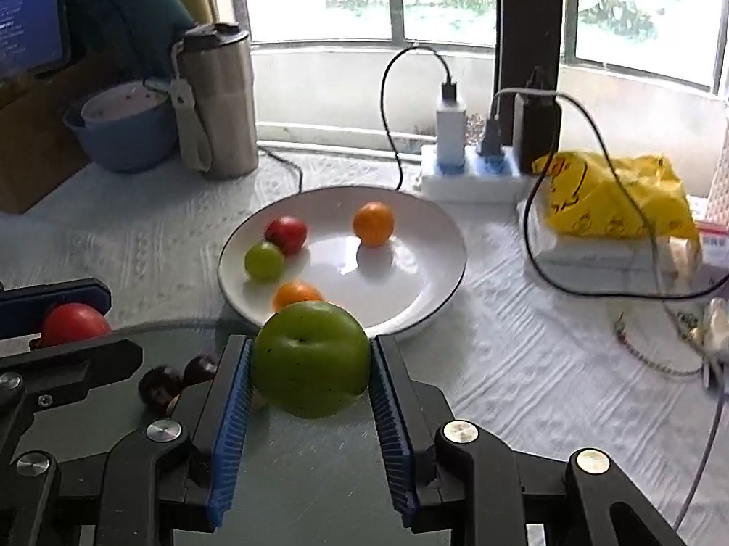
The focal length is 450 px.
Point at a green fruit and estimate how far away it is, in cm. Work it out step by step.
Position in the image: (312, 368)
Edges: (252, 360), (371, 360)
Apparent size = 371 - 252 = 119 px
Real size ≈ 3.0 cm
Distance = focal length × real size / apparent size = 450 × 3.0 / 119 = 11.3 cm
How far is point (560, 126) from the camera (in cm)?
34.6
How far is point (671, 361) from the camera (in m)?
0.21
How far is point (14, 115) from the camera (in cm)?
43.1
